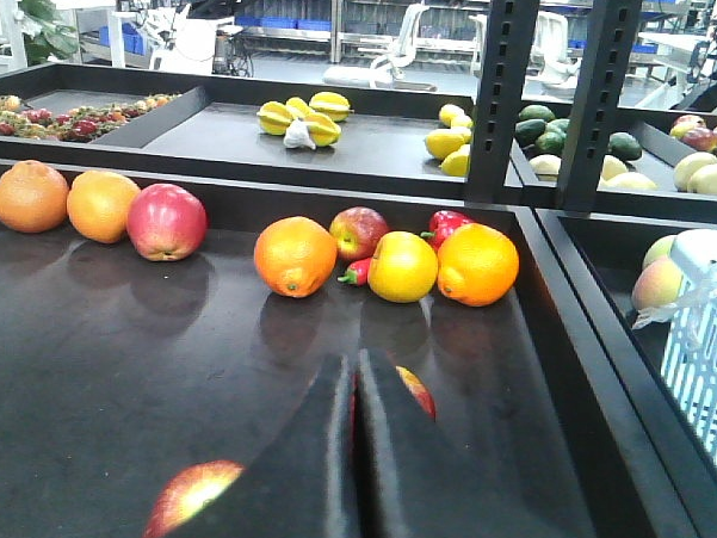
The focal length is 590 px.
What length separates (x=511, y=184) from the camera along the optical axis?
3.009 feet

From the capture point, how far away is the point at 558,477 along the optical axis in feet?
1.56

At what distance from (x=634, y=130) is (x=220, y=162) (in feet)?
3.68

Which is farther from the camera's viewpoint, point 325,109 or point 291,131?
point 325,109

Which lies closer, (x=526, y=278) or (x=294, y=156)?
(x=526, y=278)

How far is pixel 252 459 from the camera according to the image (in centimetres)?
46.9

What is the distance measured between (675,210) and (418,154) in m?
0.55

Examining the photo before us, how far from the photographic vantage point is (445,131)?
125.3 centimetres

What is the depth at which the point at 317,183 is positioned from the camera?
0.94 meters

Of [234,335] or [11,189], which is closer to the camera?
[234,335]

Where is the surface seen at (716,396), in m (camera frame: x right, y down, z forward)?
(0.274, 0.097, 0.463)

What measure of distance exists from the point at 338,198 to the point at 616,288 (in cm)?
38.9

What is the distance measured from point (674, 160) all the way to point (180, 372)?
119.0cm

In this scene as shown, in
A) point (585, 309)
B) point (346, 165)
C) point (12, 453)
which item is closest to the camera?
point (12, 453)

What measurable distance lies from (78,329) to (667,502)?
0.54 m

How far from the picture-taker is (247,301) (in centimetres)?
69.0

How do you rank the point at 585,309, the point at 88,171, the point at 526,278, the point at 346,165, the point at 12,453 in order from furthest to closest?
the point at 346,165 > the point at 88,171 > the point at 526,278 > the point at 585,309 > the point at 12,453

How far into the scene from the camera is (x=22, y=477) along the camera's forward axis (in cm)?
43.9

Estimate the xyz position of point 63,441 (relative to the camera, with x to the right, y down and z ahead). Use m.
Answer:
(-0.232, 0.136, 0.474)

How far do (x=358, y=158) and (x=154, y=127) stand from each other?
1.507ft

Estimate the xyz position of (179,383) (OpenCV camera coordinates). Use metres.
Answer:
(-0.165, 0.105, 0.548)

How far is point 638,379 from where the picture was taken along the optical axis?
0.48m

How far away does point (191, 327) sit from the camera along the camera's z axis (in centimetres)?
63.4
